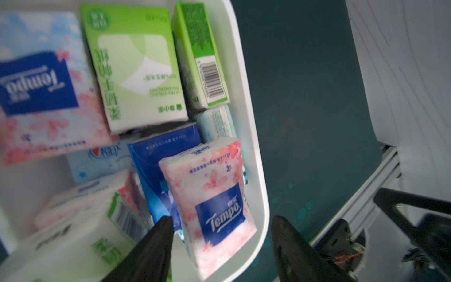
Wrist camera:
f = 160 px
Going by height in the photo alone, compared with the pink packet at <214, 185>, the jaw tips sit lower.
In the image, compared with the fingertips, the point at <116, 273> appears lower.
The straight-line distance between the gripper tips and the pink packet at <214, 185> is 1 in.
